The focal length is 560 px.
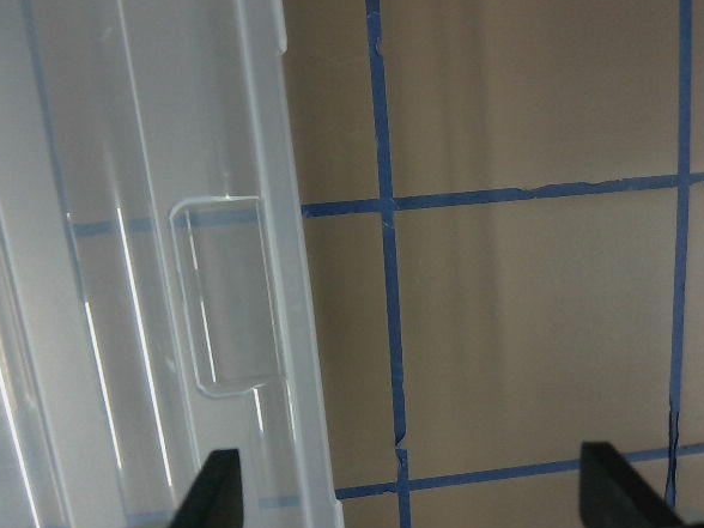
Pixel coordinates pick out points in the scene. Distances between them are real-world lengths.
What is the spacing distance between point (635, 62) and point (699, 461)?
1.152ft

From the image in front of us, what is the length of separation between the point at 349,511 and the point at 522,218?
0.929 ft

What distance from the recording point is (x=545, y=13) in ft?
1.322

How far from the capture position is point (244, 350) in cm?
43.6

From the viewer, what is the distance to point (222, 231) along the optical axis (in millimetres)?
417

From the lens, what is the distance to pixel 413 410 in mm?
457

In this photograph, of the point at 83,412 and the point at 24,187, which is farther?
the point at 83,412

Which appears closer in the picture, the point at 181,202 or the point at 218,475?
the point at 218,475

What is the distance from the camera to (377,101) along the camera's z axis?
407 millimetres

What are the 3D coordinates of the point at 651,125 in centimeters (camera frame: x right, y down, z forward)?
(23.3, -10.8, 42.5)

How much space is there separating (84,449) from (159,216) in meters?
0.195

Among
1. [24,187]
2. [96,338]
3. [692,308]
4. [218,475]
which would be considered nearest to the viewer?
[218,475]

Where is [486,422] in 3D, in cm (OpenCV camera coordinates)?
(11.3, 13.3, 46.5)

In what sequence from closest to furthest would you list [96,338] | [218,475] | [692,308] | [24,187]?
[218,475], [24,187], [96,338], [692,308]

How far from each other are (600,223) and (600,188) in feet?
0.091

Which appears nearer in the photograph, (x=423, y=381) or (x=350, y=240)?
(x=350, y=240)

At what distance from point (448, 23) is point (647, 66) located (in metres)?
0.158

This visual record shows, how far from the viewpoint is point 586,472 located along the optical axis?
0.461 ft

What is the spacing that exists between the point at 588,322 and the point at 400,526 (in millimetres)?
235

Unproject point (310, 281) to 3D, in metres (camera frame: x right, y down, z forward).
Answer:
(-0.032, 0.014, 0.430)

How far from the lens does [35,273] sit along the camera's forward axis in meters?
0.411

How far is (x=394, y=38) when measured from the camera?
0.399m

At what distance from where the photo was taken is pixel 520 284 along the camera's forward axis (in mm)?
443
